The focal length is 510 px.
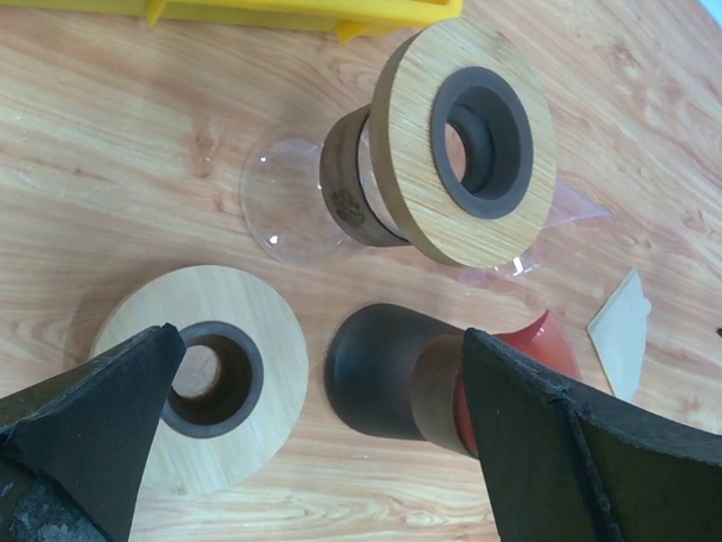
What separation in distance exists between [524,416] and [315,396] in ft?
0.779

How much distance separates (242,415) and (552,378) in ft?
0.661

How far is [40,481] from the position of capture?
75 millimetres

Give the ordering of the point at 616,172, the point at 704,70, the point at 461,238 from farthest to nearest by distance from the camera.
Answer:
1. the point at 704,70
2. the point at 616,172
3. the point at 461,238

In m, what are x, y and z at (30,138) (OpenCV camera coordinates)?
(-0.160, -0.064, 0.233)

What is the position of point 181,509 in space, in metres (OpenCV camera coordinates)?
(-0.100, 0.134, 0.275)

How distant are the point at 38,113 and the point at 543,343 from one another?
278mm

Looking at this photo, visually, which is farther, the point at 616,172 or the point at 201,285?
the point at 616,172

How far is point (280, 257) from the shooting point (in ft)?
1.031

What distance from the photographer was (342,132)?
0.235 meters

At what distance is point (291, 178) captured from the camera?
31.9 centimetres

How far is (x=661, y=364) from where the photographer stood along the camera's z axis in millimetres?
616

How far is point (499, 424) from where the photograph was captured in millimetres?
120

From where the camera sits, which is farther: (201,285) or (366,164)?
(201,285)

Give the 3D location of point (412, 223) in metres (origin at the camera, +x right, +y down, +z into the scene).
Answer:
(0.018, -0.017, 0.188)

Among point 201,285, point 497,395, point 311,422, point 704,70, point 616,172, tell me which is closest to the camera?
point 497,395

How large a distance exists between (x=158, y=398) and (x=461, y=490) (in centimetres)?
34.0

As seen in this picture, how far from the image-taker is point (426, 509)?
388 millimetres

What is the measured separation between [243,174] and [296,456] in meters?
0.179

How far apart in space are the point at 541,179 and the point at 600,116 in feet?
1.208

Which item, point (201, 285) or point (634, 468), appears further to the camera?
point (201, 285)

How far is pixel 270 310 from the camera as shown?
0.281m

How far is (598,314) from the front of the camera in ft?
1.757
